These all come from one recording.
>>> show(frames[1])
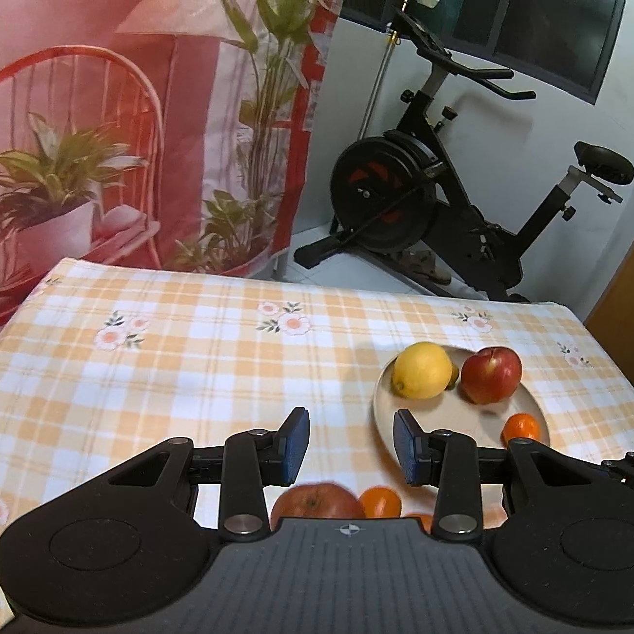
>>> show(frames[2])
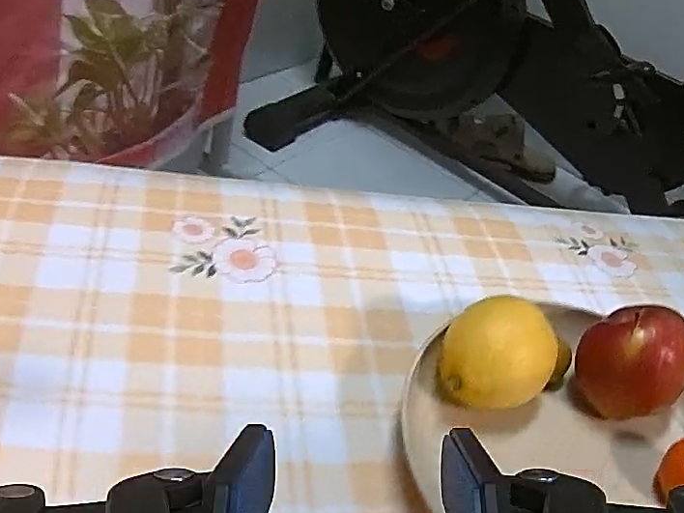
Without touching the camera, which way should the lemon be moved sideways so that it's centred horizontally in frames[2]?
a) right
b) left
b
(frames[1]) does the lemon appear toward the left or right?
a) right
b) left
a
